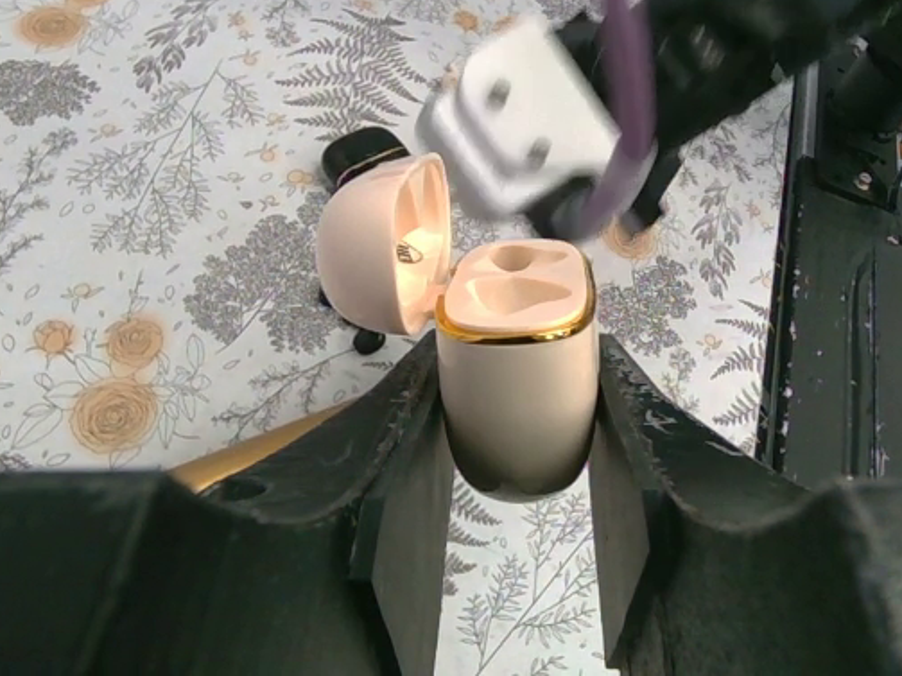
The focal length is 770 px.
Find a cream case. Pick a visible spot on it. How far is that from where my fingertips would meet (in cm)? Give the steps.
Where the fingertips would meet: pixel (521, 351), depth: about 14.9 cm
Cream case: pixel (513, 390), depth: about 9.9 cm
Forward = object depth - fingertip depth = 9.9 - 14.9 = -5.0 cm
Right of the fingertips: about 0.0 cm
Down from the fingertips: about -0.1 cm
Total distance = sqrt(forward^2 + right^2 + down^2) = sqrt((-5.0)^2 + 0.0^2 + (-0.1)^2) = 5.0 cm
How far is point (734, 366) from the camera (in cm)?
49.2
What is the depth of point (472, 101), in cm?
21.6
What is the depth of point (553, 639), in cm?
37.4
